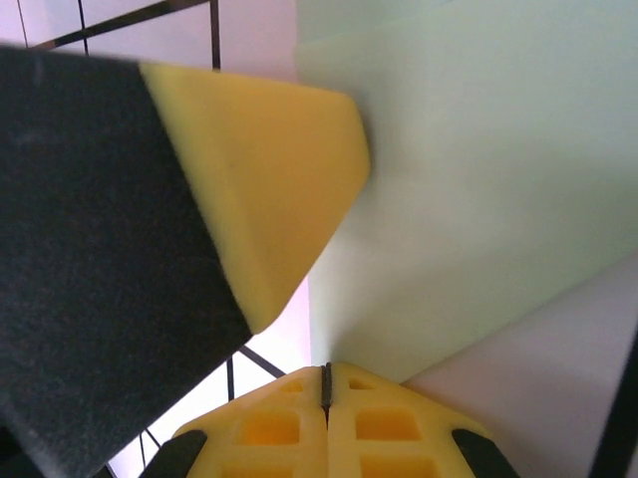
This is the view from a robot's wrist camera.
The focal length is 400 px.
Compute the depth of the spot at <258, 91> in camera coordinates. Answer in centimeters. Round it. 5cm, roughly.
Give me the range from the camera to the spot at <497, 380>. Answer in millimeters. That's 67mm.
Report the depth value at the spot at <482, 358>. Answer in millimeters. The camera is 68mm from the spot at <482, 358>.
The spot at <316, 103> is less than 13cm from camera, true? Yes.
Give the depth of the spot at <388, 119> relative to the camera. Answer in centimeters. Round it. Somewhere near 7cm.
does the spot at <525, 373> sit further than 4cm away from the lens Yes.
